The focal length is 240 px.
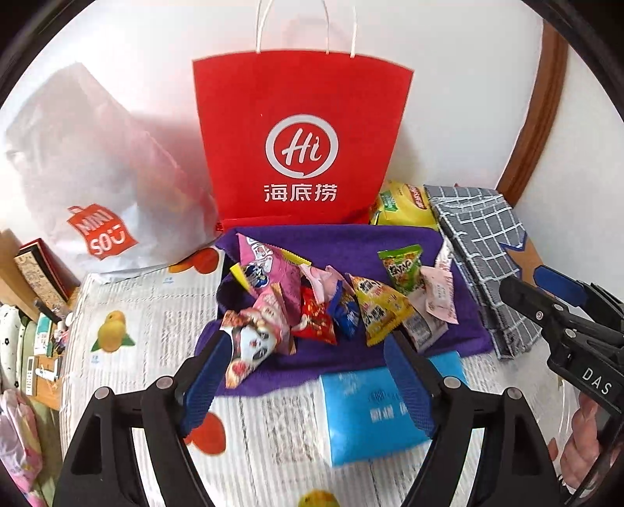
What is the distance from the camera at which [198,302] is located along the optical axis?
294mm

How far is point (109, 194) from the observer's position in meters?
0.182

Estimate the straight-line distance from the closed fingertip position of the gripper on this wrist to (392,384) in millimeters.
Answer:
118

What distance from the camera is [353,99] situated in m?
0.204

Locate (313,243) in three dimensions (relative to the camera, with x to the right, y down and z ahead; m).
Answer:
(0.008, -0.040, 0.351)

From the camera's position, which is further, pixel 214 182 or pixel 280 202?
pixel 280 202

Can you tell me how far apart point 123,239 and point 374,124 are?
337 mm

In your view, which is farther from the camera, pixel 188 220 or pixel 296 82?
pixel 188 220

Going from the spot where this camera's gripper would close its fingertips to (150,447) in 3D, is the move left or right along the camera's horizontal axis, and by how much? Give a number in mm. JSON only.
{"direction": "left", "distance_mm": 43}

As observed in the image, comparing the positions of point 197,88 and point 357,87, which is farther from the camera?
point 357,87

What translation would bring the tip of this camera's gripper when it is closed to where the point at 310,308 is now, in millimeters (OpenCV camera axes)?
(3, 7, 132)

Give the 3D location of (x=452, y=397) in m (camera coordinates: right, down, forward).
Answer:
(0.049, 0.043, 0.062)

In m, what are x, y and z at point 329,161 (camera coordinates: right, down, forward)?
(0.026, -0.133, 0.270)

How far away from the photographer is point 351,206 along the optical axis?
0.328 meters

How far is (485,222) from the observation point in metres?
0.385

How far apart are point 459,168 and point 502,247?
0.678 feet

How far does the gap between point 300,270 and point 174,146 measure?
0.959ft

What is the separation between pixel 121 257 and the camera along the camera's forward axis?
25.9cm

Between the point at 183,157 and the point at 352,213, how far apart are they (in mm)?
293

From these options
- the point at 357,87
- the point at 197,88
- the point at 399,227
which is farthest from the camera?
the point at 399,227

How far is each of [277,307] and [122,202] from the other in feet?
0.694

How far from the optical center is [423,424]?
0.065 metres

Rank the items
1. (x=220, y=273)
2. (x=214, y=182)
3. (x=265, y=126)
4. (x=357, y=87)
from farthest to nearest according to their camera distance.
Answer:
(x=220, y=273), (x=214, y=182), (x=265, y=126), (x=357, y=87)

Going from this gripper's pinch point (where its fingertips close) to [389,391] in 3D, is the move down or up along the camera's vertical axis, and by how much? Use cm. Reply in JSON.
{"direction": "down", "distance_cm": 7.3}

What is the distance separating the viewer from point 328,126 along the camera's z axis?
23.1cm

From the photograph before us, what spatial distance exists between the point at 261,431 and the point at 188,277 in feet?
0.746

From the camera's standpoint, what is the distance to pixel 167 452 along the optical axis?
0.041 meters
